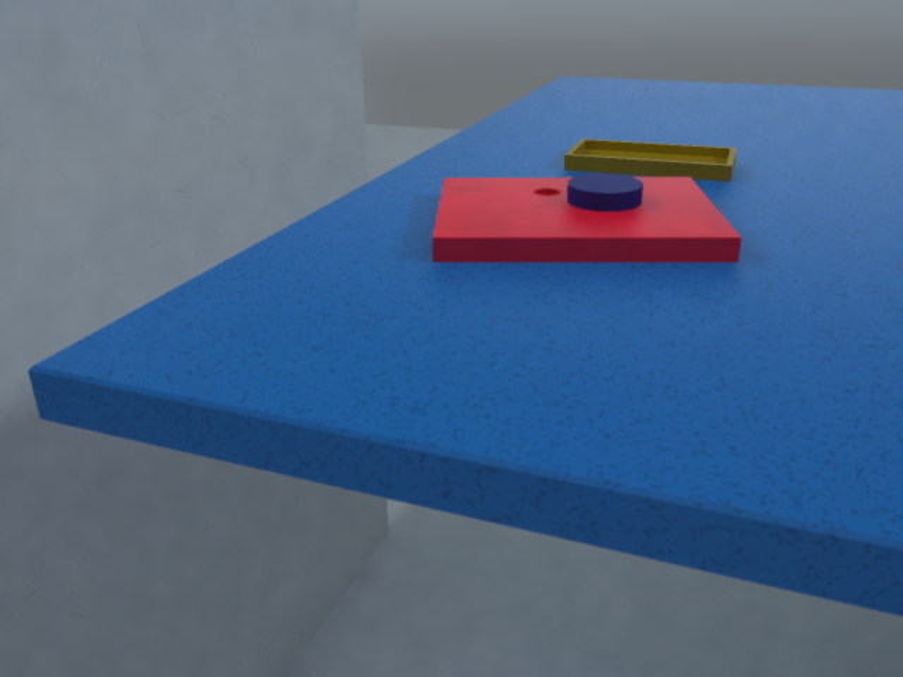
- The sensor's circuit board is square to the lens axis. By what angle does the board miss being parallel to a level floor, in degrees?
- 65 deg
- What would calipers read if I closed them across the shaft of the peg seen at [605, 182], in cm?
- 5.0 cm
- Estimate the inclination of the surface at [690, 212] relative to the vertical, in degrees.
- 90 deg
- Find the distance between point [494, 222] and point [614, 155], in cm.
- 25.0 cm
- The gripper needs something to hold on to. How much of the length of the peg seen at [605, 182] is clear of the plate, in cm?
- 1.3 cm
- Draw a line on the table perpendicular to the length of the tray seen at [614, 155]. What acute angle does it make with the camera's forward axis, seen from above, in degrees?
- 20 deg
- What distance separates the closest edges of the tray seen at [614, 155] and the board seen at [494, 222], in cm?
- 5.5 cm
